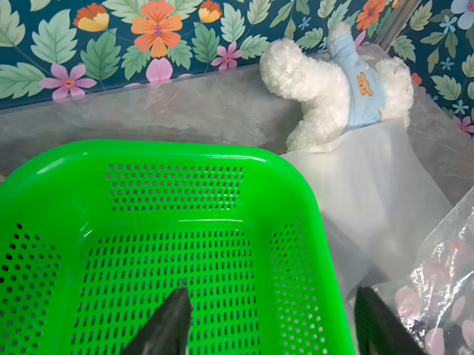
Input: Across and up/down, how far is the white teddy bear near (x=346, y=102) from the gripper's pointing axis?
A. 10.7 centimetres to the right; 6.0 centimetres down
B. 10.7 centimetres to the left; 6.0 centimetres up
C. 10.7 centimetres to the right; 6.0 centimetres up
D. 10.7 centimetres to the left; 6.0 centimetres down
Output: A.
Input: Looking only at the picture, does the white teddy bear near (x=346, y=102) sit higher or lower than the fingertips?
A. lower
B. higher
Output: B.
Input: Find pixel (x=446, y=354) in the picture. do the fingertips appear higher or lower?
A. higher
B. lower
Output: A.
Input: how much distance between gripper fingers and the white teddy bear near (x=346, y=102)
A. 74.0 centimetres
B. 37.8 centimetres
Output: B.
